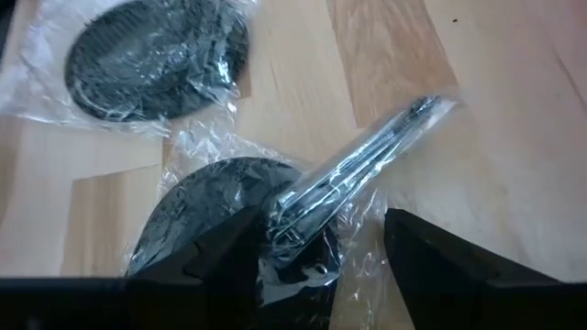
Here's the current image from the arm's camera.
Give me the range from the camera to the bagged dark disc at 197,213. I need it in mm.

about 107 mm

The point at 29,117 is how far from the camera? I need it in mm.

about 133 mm

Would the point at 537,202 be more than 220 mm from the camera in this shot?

no

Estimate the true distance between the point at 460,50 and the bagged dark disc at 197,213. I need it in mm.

about 119 mm

